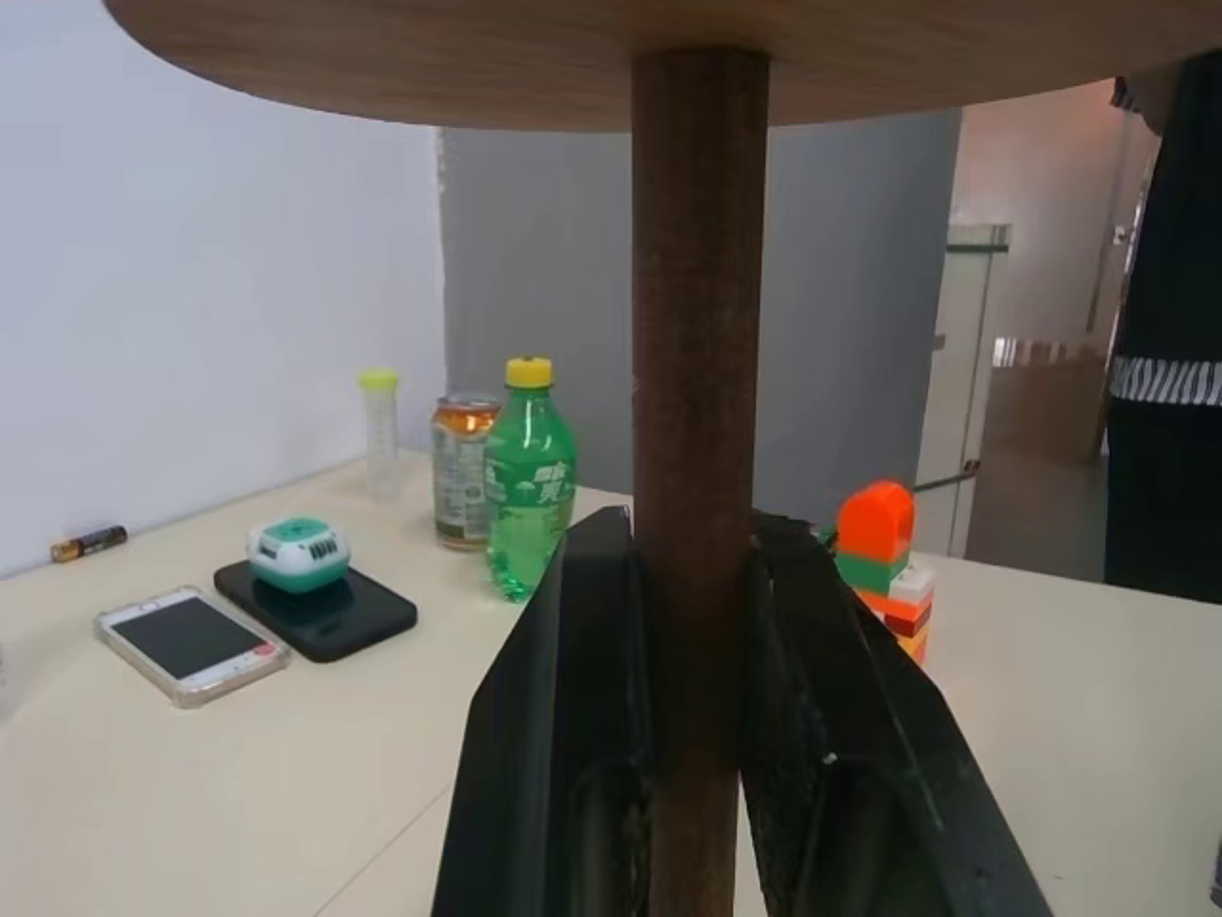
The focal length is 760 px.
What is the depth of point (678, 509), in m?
0.077
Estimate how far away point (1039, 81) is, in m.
0.085
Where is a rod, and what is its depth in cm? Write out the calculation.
Pixel: (695, 287)
Opposite edges: (634, 482), (751, 482)
Apparent size = 751 - 634 = 117 px
Real size ≈ 1.2 cm
Distance = focal length × real size / apparent size = 760 × 1.2 / 117 = 7.8 cm
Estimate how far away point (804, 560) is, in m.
0.079
